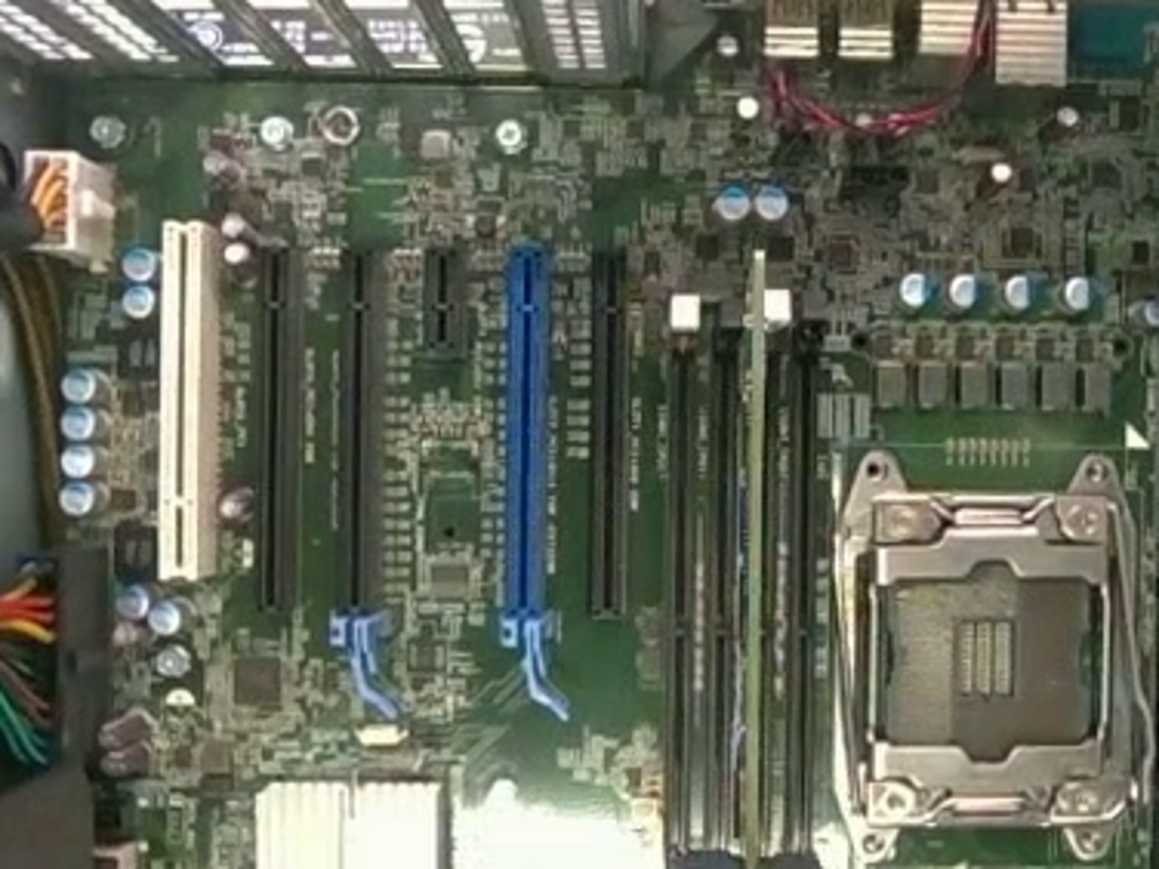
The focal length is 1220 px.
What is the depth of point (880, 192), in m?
0.305
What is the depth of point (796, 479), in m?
0.304
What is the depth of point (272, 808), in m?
0.293
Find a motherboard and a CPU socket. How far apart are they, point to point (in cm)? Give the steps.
Motherboard: pixel (611, 485), depth ≈ 30.3 cm
CPU socket: pixel (994, 710), depth ≈ 30.4 cm
Offset across the image ≈ 11.1 cm
Depth offset = 30.4 - 30.3 = 0.1 cm
Distance = √(offset across the image² + depth offset²) = √(11.1² + 0.1²) = 11.1 cm
